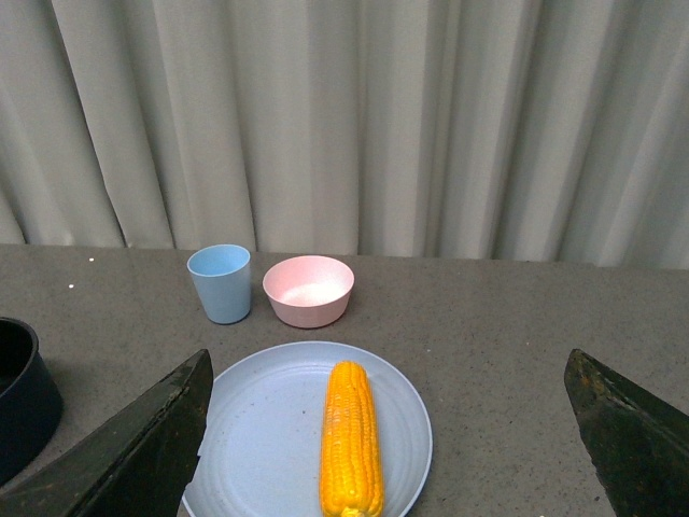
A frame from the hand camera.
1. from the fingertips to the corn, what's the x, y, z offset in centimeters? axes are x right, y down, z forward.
-0.4, 12.7, 23.9
